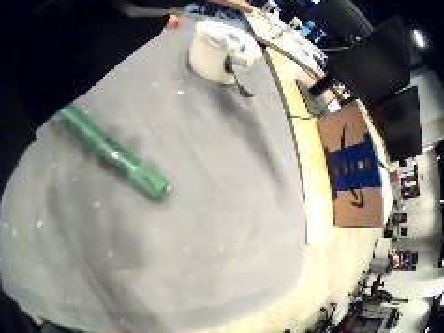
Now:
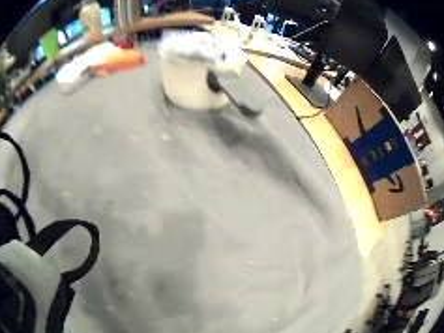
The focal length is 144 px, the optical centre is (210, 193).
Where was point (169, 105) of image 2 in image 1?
[189, 69]
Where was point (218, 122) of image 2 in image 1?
[222, 93]
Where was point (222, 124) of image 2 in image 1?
[224, 96]
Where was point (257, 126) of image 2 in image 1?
[249, 105]
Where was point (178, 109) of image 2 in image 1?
[195, 74]
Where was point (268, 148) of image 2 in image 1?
[252, 124]
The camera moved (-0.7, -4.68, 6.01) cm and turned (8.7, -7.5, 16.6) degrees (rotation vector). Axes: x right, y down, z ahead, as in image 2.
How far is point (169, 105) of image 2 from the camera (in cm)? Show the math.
Same point in image 1: (189, 69)
Lens distortion: too large to triangulate
Depth ≈ 19.3 cm
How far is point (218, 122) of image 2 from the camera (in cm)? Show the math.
Same point in image 1: (222, 93)
Lens distortion: too large to triangulate
Depth ≈ 19.7 cm
